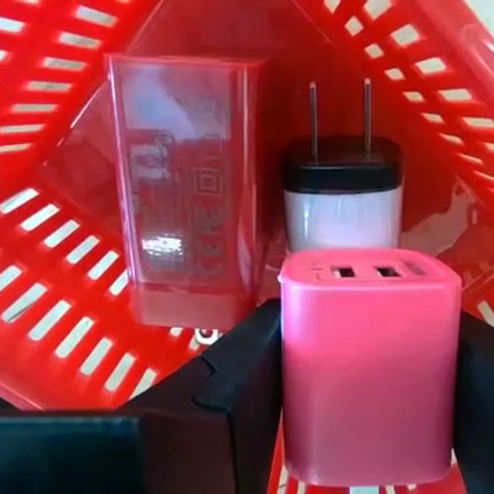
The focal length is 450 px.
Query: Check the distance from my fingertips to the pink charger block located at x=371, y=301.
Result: approx. 3.4 centimeters
